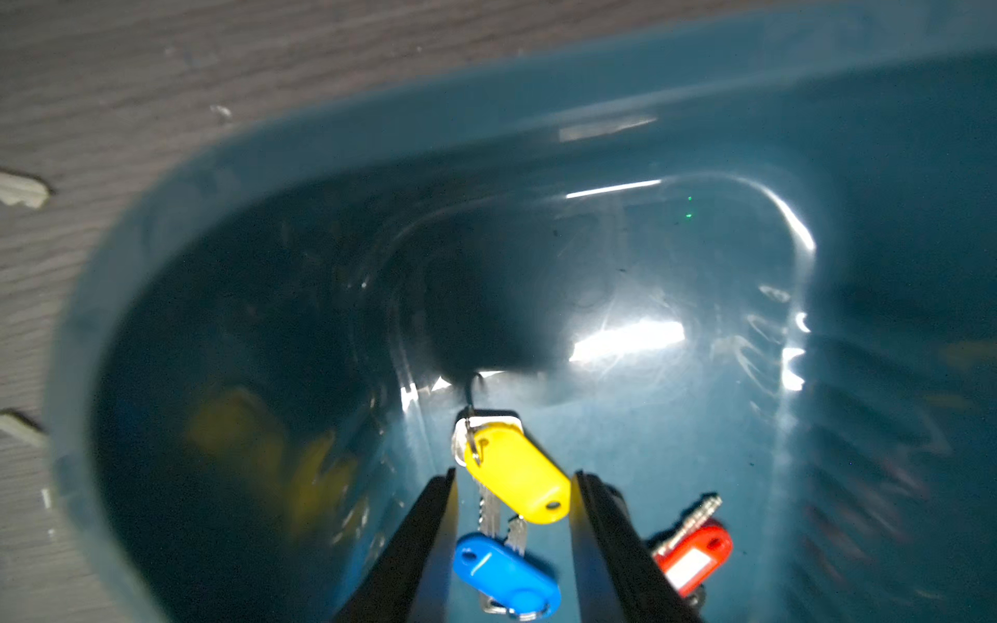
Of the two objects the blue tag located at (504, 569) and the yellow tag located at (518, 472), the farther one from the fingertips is the blue tag.
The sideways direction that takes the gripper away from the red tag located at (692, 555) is left.
